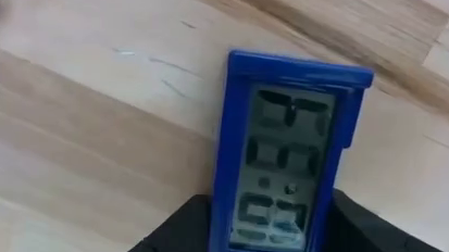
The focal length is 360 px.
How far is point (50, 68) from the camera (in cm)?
9.2
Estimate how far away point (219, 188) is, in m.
0.095
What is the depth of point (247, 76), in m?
0.087
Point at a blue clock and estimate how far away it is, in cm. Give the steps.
Location: (294, 97)
Edges: (216, 162), (334, 177)
Apparent span = sqrt((334 - 216)**2 + (177 - 162)**2) = 119 px
Physical span ~ 3.1 cm
Depth = focal length * physical span / apparent span = 360 * 3.1 / 119 = 9.4 cm
